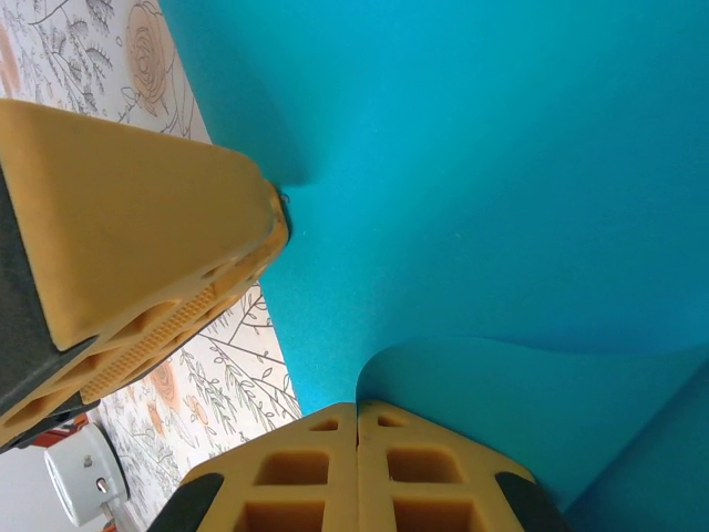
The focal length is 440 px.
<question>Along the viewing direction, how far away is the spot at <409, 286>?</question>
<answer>7.5 centimetres.</answer>
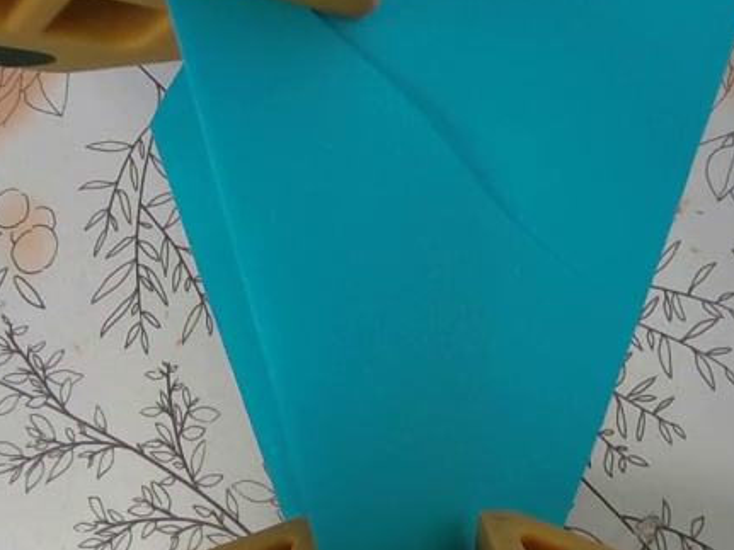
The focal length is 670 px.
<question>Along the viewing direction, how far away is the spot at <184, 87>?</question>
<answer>13.3 centimetres.</answer>
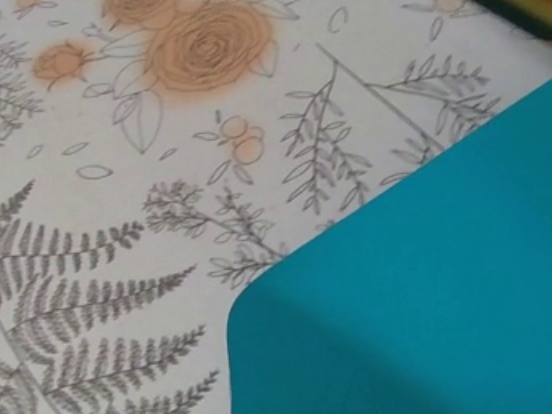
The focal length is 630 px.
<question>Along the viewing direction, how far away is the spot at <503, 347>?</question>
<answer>13.8 centimetres.</answer>
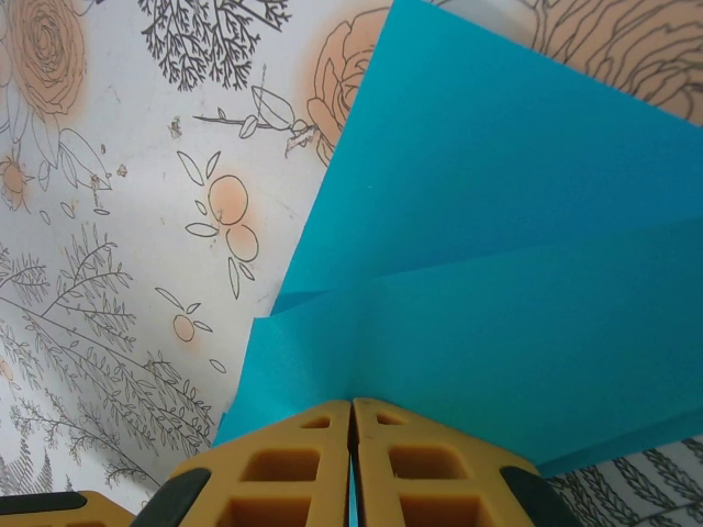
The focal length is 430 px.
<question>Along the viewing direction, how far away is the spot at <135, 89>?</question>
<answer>10.4 centimetres.</answer>
